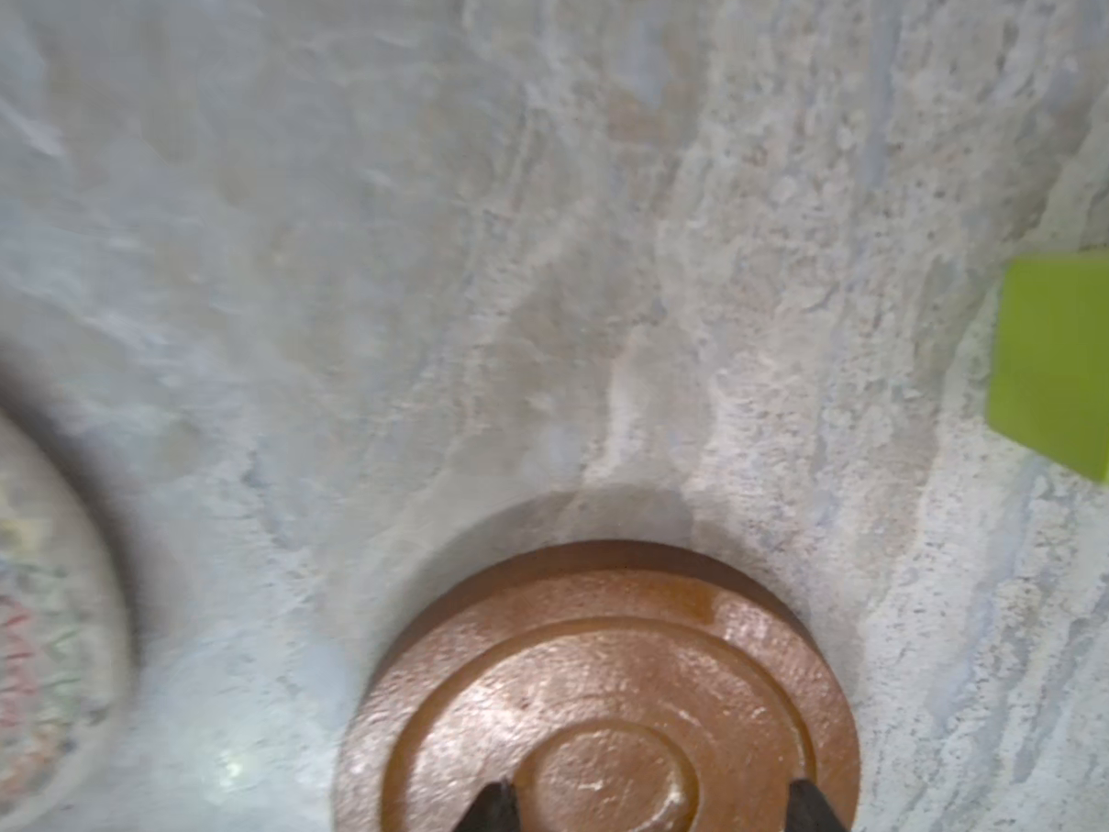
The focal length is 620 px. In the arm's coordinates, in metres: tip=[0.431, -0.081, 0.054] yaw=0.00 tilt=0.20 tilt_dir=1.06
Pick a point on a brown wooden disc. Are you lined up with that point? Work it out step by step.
Brown wooden disc: at (609, 674)
Going straight down, the gripper lands at: (631, 694)
Gap right in the image ≈ -0.004 m
Gap up in the image ≈ 0.004 m
Image right, in the arm's axes = (cos(yaw), sin(yaw)) = (cos(0.00), sin(0.00)) = (1.000, 0.000)
Image up, in the arm's axes = (-sin(yaw), cos(yaw)) = (0.000, 1.000)
Move = gap right · image right + gap up · image up = -0.004 · (1.000, 0.000) + 0.004 · (0.000, 1.000) = (-0.004, 0.004) m
Target = tip + move = (0.431, -0.081) + (-0.004, 0.004) = (0.427, -0.077) m
Distance to move = √((-0.004)² + 0.004²) = 0.006 m
Lined up (within 0.02 m)? 0.006 < 0.02, so yes
